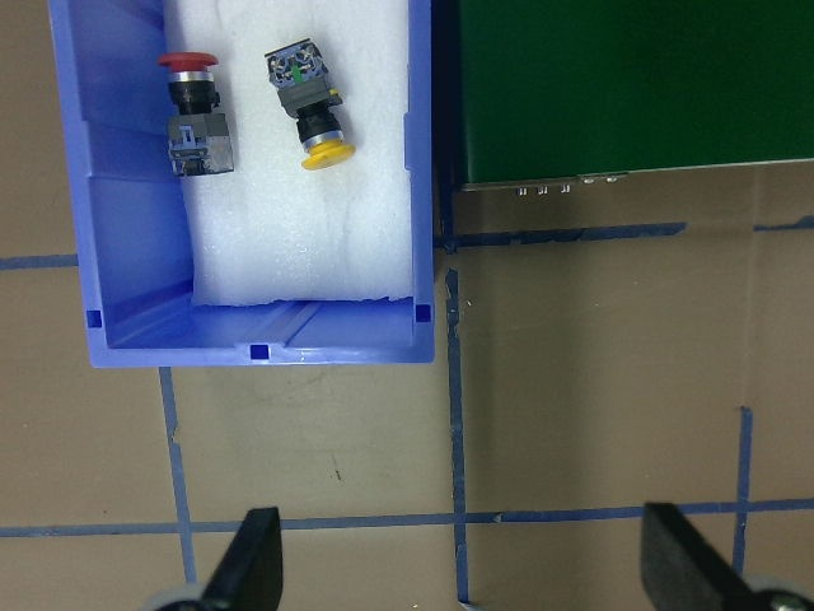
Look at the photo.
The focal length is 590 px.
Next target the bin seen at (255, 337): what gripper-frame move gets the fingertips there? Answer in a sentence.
For the jaws to reach the bin seen at (255, 337), they need to travel 103 mm to the left, 20 mm up and 182 mm forward.

